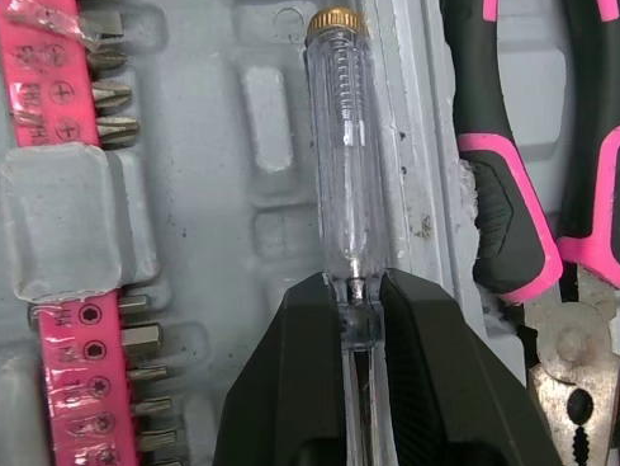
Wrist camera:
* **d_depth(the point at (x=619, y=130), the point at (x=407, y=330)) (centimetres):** 5.0
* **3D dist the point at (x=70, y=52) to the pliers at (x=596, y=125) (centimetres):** 12.8
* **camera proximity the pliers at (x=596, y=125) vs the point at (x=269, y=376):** point at (x=269, y=376)
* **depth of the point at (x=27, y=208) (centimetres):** 10.1
